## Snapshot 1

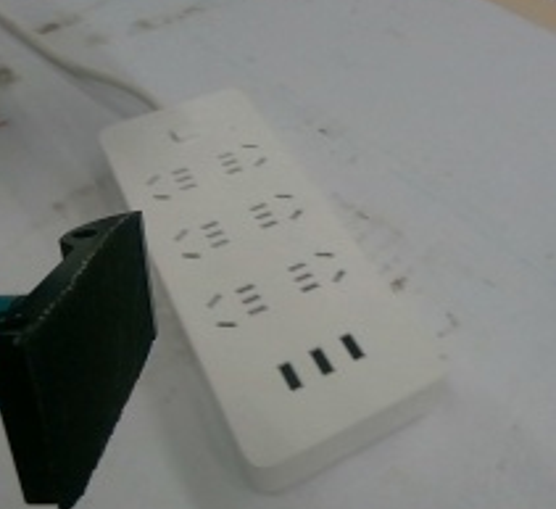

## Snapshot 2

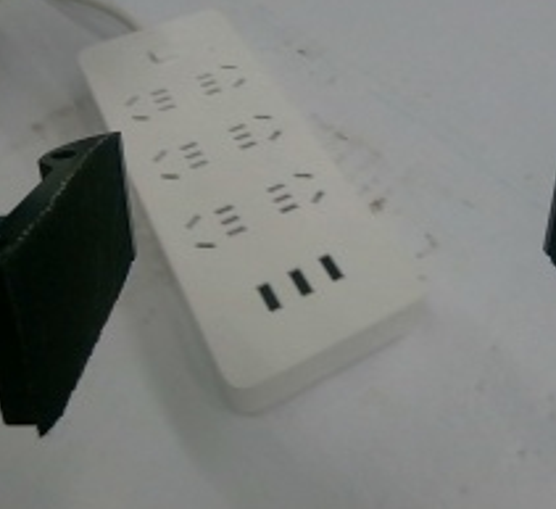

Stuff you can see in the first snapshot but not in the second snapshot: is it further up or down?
up
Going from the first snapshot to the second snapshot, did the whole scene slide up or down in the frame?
up
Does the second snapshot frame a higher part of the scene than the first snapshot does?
no
